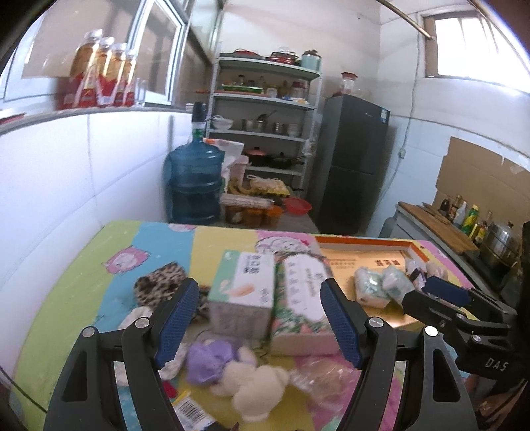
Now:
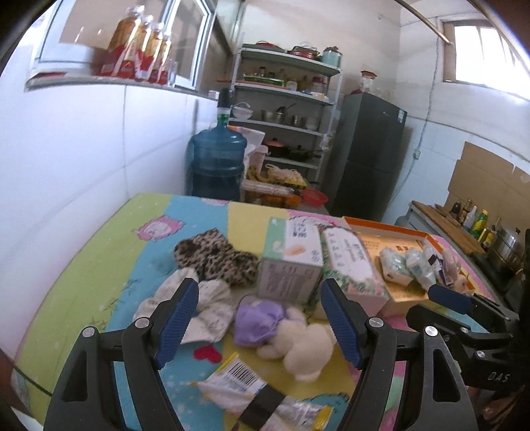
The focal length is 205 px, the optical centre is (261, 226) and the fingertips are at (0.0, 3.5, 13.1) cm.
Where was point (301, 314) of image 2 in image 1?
[252, 355]
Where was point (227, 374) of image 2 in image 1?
[177, 411]
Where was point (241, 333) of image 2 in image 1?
[191, 373]
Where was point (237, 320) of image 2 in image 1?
[189, 359]
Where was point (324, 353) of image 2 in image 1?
[272, 397]
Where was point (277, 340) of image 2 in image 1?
[224, 381]
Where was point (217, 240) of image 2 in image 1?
[175, 275]
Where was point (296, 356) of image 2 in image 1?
[243, 398]
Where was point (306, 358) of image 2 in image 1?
[253, 401]
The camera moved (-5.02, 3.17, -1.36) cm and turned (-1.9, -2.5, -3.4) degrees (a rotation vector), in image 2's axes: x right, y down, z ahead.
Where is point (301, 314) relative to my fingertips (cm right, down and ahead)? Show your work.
Same point in image 1: (252, 355)
Lens distortion: too large to triangulate
Estimated depth ≈ 19.2 cm
Right of the camera ≈ 4.1 cm
Down from the camera ≈ 8.9 cm
Offset = (right, down, depth) − fingertips = (4.1, 8.9, 19.2) − (0.0, 3.5, 13.1) = (4.1, 5.4, 6.1) cm
Would the fingertips close on that exact spot? no
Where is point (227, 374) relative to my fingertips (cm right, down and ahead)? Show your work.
Same point in image 1: (177, 411)
Lens distortion: too large to triangulate
Estimated depth ≈ 13.5 cm
Right of the camera ≈ -2.8 cm
Down from the camera ≈ 12.2 cm
Offset = (right, down, depth) − fingertips = (-2.8, 12.2, 13.5) − (0.0, 3.5, 13.1) = (-2.8, 8.7, 0.4) cm
Would the fingertips close on that exact spot? no
